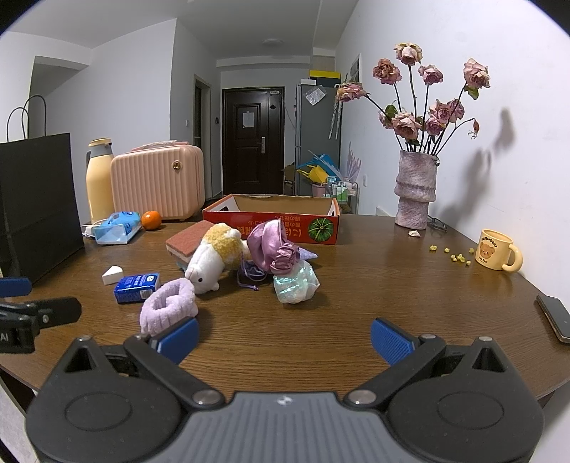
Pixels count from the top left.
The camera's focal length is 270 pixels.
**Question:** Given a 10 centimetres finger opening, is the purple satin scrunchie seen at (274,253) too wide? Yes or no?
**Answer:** No.

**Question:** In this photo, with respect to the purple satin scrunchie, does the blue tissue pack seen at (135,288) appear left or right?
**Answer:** Left.

